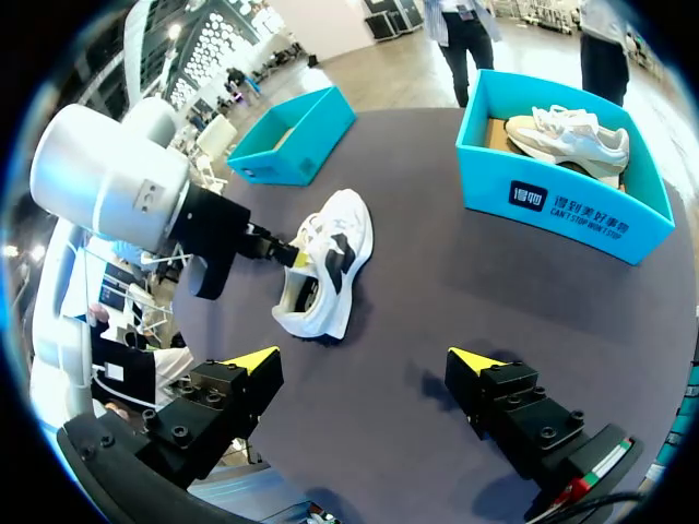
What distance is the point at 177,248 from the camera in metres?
2.102

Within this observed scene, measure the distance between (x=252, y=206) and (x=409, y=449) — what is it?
2.528 ft

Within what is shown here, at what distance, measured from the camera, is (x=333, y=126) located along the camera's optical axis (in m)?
0.569

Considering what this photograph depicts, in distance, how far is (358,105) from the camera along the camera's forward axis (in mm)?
2223

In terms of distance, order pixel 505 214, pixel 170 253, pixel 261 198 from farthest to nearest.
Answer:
pixel 170 253 > pixel 261 198 > pixel 505 214

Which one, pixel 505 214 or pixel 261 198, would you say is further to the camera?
pixel 261 198

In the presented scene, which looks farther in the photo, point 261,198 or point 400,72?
point 400,72

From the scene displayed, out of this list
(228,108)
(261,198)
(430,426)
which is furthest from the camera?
(228,108)

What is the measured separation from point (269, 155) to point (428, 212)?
0.404 metres

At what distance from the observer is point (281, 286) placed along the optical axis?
48.6 cm

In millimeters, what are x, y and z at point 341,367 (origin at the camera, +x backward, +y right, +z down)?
(-362, -40, 167)

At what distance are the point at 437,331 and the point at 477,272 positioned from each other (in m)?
0.110

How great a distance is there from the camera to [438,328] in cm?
32.2

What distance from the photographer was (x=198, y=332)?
0.593 metres

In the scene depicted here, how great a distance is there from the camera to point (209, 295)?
20.9cm

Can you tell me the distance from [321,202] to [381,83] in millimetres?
2890

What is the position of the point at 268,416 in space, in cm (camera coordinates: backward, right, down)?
(-38.1, -20.5, 31.3)

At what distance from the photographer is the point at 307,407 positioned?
1.170 feet

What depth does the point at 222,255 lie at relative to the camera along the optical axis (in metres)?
0.203

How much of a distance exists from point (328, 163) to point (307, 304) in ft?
1.335

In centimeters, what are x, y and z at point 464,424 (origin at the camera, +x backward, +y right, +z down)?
(-24.9, 14.2, 22.2)

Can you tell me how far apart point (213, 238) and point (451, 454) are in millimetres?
411

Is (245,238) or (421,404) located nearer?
(245,238)
